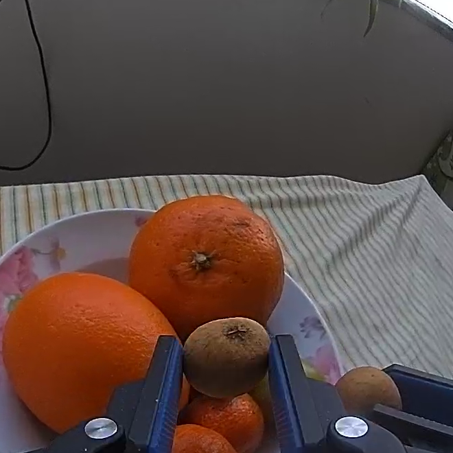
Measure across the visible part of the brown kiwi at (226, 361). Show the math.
Real size ≈ 2.3 cm
Opposite edges: (226, 318), (226, 397)
Size in pixels = 397 - 318 = 79 px
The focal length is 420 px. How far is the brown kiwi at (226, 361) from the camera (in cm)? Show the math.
Distance = focal length · real size / size in pixels = 420 · 2.3 / 79 = 12.2 cm
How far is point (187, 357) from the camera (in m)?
0.116
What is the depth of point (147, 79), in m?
0.462
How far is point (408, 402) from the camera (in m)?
0.145
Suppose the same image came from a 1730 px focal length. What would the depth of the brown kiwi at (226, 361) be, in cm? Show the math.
Distance = focal length · real size / size in pixels = 1730 · 2.3 / 79 = 50.4 cm
